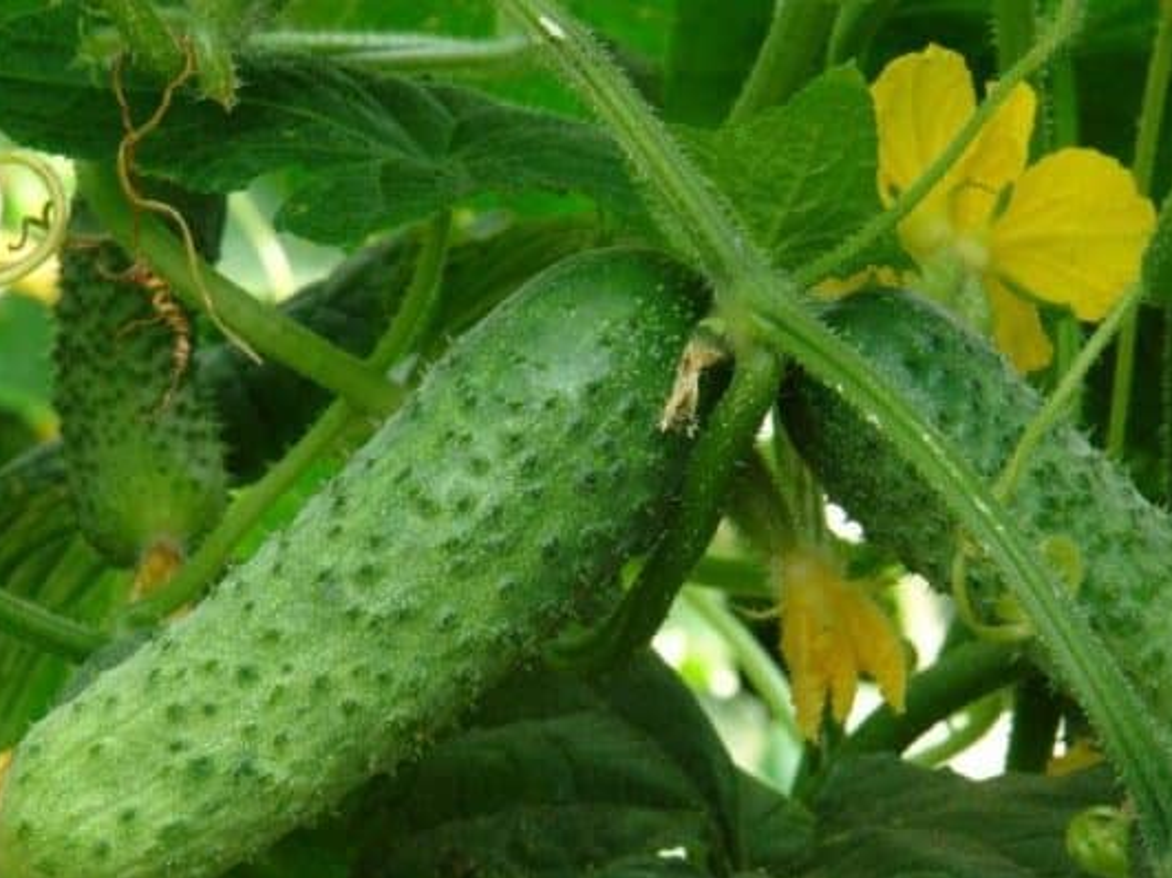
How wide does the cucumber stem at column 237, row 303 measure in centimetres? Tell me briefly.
0.6 centimetres or so.
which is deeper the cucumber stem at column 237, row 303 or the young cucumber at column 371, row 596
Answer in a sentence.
The cucumber stem lies farther out.
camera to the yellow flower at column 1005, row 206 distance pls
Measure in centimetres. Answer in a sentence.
The yellow flower at column 1005, row 206 sits about 58.7 centimetres away.
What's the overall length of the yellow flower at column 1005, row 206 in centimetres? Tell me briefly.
About 4.4 centimetres, I think.
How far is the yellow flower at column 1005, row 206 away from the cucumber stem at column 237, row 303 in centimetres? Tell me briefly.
About 10.9 centimetres.
